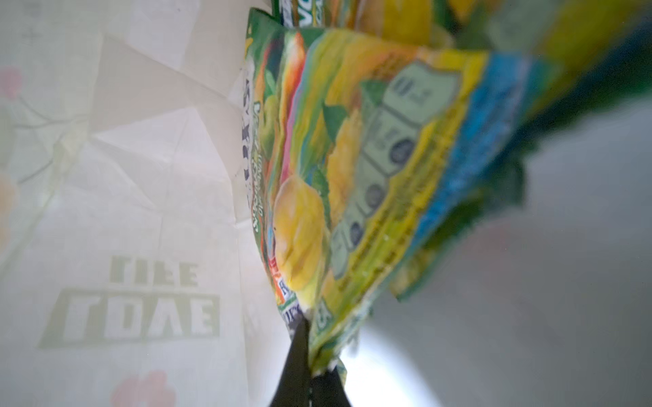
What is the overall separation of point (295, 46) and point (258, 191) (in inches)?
2.63

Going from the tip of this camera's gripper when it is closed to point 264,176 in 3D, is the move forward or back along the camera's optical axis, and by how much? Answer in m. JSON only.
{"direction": "forward", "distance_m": 0.022}

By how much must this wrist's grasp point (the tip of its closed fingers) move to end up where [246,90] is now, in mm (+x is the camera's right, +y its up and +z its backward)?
(-35, 110, -34)

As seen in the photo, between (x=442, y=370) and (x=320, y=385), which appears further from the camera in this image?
(x=442, y=370)

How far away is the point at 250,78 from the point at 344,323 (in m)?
0.120

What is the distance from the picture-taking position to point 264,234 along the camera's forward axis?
11.6 cm

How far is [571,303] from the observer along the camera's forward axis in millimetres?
76

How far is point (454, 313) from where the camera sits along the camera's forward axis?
99mm

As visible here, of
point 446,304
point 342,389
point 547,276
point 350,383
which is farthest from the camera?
point 350,383

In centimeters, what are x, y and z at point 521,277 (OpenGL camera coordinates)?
(7.8, -2.6, -8.5)

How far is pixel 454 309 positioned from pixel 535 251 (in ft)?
0.121

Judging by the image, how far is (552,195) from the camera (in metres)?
0.080

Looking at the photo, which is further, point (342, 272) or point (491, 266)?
point (491, 266)

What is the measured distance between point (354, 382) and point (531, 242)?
0.364ft

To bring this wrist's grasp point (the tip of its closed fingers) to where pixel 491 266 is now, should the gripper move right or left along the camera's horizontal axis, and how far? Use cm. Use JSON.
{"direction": "right", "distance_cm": 7.3}

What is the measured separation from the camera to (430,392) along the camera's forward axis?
10.5cm

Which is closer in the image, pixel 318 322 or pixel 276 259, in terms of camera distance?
pixel 318 322

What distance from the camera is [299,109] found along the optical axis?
0.287ft

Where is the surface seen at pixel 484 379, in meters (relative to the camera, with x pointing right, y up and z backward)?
(0.070, -0.067, -0.092)

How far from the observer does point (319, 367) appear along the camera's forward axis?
6.7 centimetres

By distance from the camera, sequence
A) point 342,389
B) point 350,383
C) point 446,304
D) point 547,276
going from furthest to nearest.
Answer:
point 350,383 > point 446,304 > point 547,276 > point 342,389

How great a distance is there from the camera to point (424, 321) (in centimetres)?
10.7

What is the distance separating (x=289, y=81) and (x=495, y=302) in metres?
0.115

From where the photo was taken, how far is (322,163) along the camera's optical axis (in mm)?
80

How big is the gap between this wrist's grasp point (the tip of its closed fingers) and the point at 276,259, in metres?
0.032

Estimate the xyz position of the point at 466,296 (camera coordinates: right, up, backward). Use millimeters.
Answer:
(66, -37, -97)
